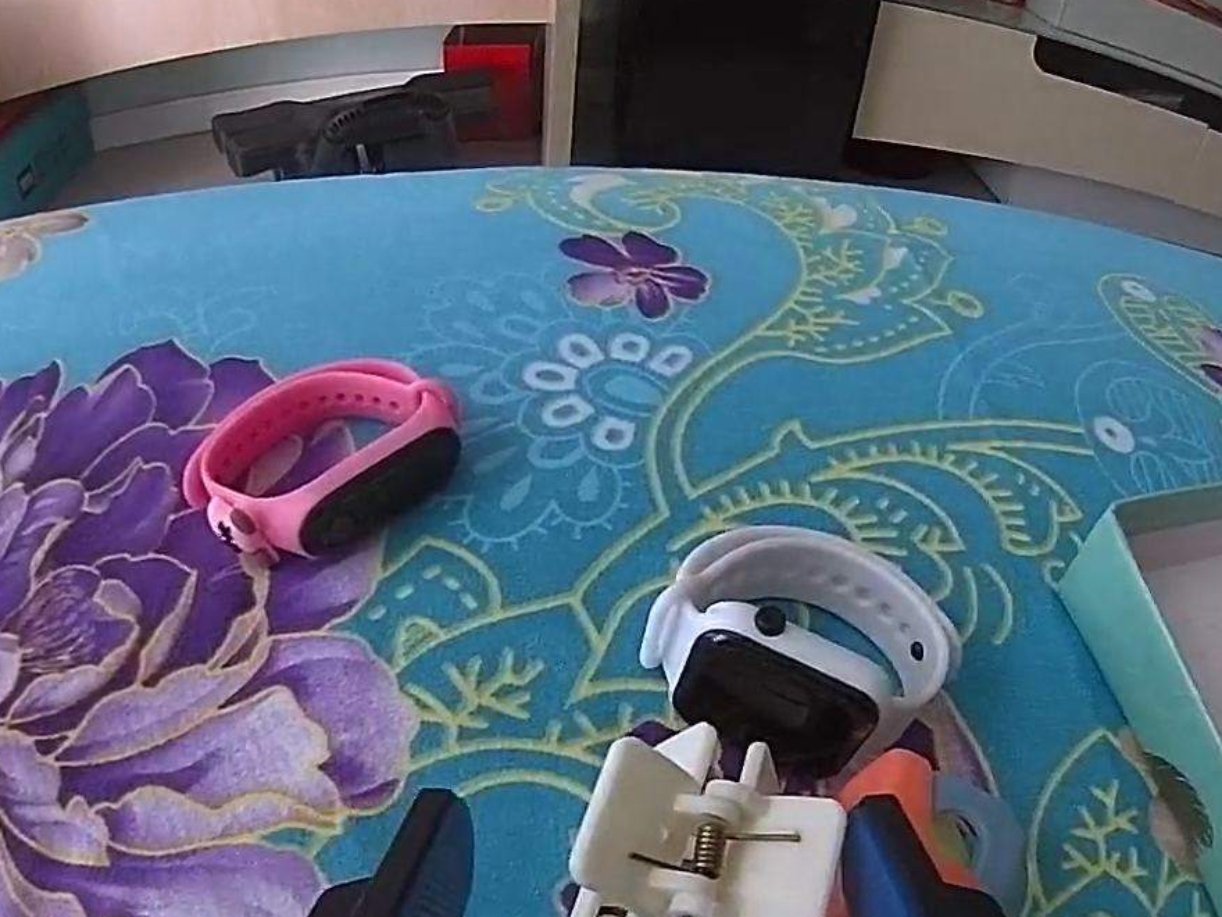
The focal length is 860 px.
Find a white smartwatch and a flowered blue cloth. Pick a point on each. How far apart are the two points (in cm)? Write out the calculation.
White smartwatch: at (754, 673), depth ~ 14.8 cm
Flowered blue cloth: at (175, 730), depth ~ 15.3 cm
Gap across the image ~ 11.6 cm
Depth gap = 15.3 - 14.8 = 0.5 cm
Straight-line distance = sqrt(gap across the image**2 + depth gap**2) = sqrt(11.6**2 + 0.5**2) = 11.6 cm
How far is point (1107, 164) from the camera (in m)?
1.140
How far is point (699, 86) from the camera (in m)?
1.016
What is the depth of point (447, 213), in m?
0.265
